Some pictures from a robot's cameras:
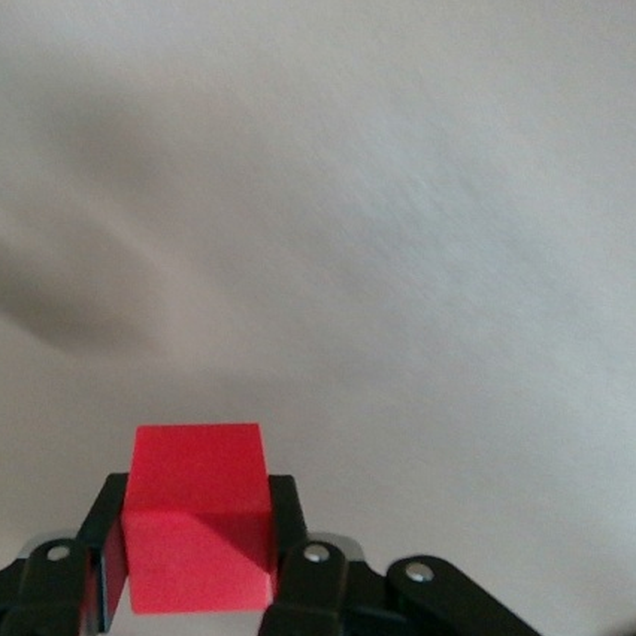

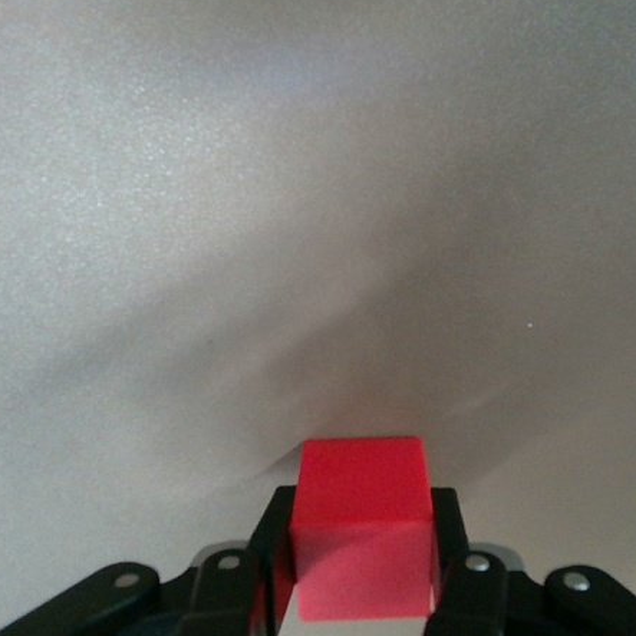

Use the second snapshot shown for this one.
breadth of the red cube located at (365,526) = 3.6 cm.
